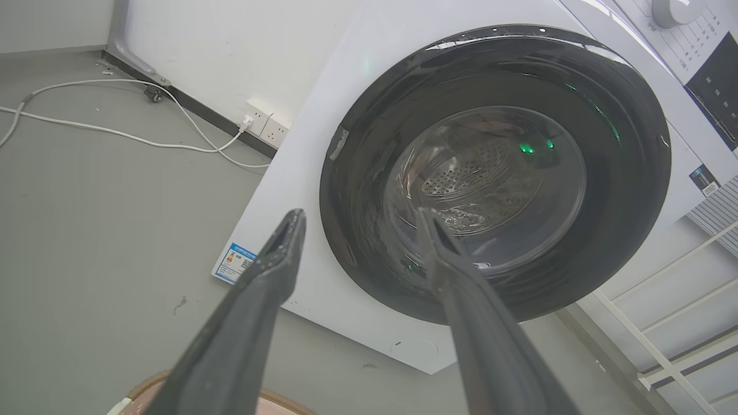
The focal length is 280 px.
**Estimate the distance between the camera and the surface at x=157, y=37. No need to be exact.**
928 millimetres

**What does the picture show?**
A gripper's two dark fingers in front of a white front-loading washing machine with its door shut.

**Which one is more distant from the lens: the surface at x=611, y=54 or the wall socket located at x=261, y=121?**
the wall socket located at x=261, y=121

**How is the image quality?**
Slightly hazy, but evenly lit

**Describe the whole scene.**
A white front-loading washing machine with a round, dark-rimmed door stands on a grey floor, seen at a tilt. Two dark gripper fingers reach in from the bottom, and a white cable runs across the floor to a socket on the left. A white rack is at the right, and part of a round, pinkish object shows at the bottom edge.

